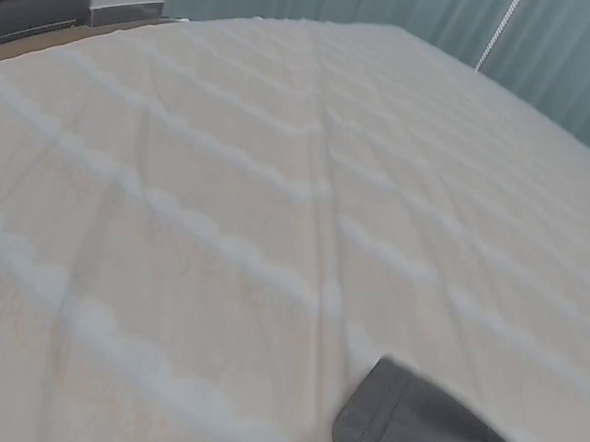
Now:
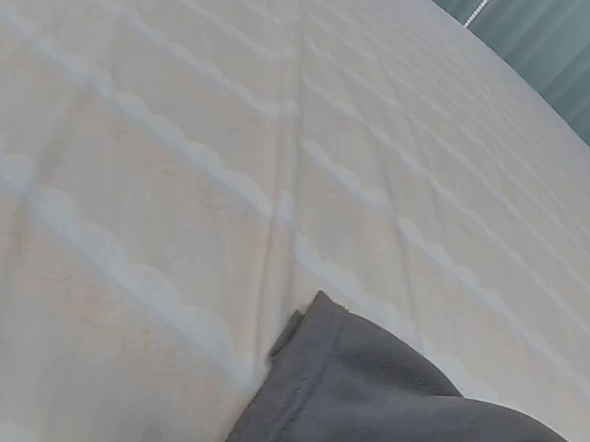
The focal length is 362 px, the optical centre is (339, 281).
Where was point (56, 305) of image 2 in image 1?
[102, 428]
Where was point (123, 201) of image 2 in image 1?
[163, 308]
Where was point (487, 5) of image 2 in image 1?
[496, 42]
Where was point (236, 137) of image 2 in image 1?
[272, 225]
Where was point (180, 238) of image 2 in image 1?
[226, 344]
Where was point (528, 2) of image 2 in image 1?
[533, 34]
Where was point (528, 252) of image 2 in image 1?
[581, 298]
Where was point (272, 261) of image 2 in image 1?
[324, 358]
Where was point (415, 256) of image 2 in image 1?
[470, 327]
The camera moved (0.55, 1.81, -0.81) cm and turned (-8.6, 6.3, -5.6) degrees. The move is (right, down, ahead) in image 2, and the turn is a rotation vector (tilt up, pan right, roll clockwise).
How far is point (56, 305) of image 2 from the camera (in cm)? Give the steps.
Same point in image 1: (102, 428)
Lens distortion: too large to triangulate
Depth by eye ≈ 11.2 cm
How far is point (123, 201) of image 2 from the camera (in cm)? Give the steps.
Same point in image 1: (163, 308)
Lens distortion: too large to triangulate
Depth by eye ≈ 14.7 cm
